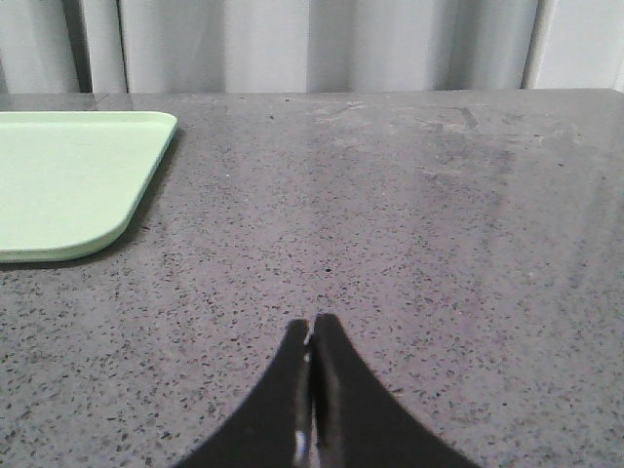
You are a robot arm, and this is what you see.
With the gripper as reference, the tray @ 76,170 sits to the left.
Seen from the camera, the tray @ 76,170 lies at a depth of 0.384 m.
